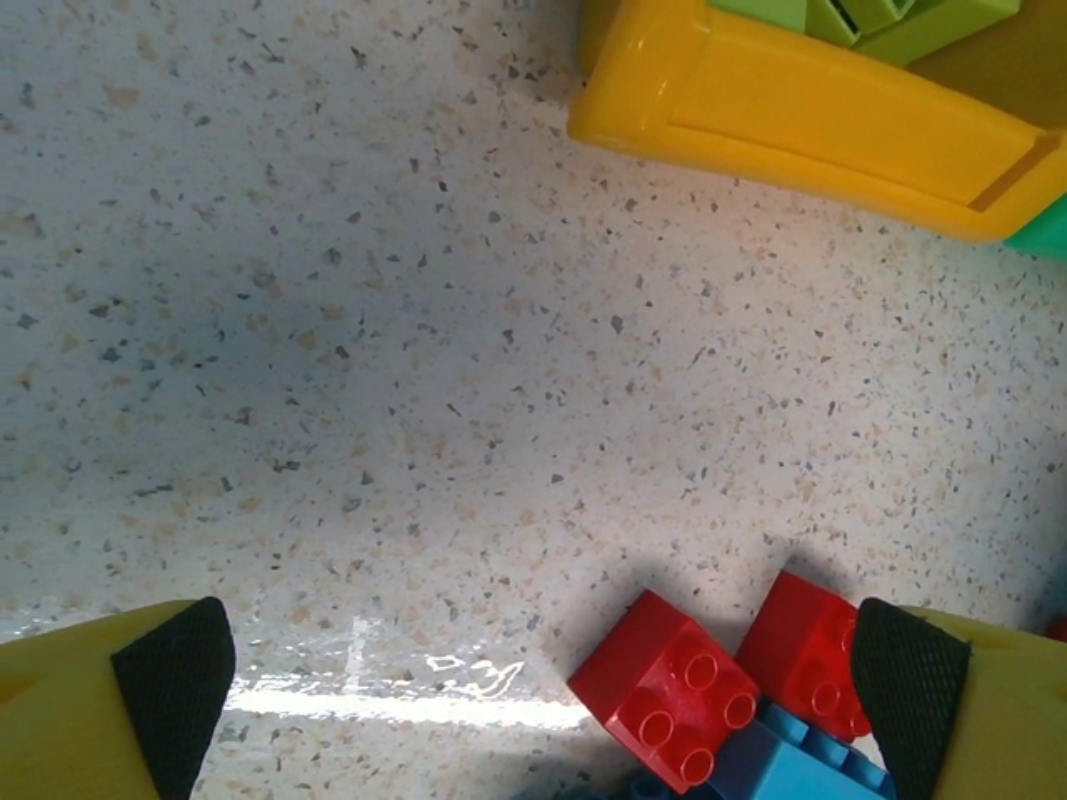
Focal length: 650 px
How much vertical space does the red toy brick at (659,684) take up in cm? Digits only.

2.4

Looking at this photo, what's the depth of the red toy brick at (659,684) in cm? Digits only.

14.7

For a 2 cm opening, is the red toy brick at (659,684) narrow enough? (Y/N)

N

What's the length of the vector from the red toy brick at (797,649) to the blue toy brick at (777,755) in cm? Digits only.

2.8

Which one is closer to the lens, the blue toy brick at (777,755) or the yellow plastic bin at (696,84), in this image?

yellow plastic bin

